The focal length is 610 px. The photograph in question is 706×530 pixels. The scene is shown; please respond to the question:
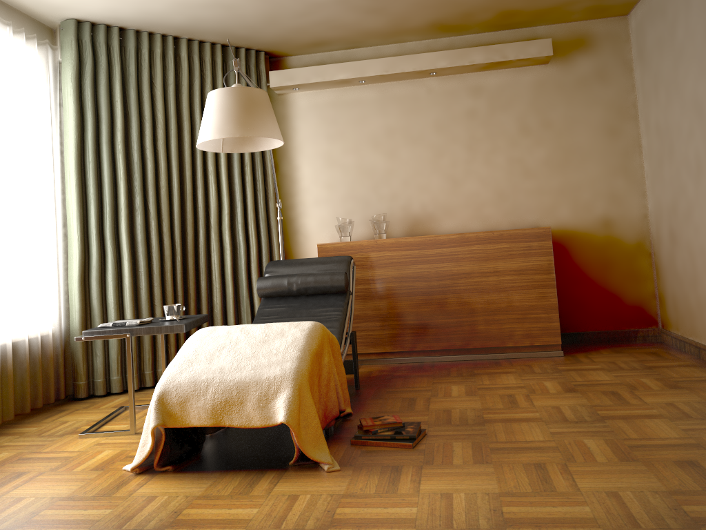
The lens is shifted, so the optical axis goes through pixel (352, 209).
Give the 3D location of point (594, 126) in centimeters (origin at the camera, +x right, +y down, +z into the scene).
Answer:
(185, -64, 467)

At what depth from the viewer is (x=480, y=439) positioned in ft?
8.35

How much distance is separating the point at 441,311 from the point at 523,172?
4.24 feet

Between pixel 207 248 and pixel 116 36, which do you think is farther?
pixel 207 248

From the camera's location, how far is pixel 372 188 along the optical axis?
4.91 metres

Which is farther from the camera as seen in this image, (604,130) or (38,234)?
(604,130)

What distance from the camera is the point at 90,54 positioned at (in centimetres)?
405

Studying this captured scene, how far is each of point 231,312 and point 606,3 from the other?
354cm

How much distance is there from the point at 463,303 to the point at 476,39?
210cm

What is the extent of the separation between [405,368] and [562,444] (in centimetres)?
181

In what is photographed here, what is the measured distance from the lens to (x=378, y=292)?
4409 mm

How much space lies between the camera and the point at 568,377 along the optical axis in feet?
11.7

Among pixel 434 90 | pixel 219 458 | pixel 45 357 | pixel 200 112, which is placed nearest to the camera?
pixel 219 458

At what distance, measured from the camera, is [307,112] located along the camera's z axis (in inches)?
198

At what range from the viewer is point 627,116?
15.2ft

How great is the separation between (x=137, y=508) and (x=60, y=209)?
2414mm

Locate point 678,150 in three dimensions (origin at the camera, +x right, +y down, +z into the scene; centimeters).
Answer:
(209, -38, 392)

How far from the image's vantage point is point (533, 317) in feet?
13.9

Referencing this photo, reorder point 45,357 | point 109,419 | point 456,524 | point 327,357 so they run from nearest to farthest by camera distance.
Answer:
point 456,524 < point 327,357 < point 109,419 < point 45,357

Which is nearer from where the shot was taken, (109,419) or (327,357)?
(327,357)

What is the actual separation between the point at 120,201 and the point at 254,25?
154 cm

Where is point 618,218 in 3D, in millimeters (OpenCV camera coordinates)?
(2004, 62, 4602)

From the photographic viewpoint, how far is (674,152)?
3.98m
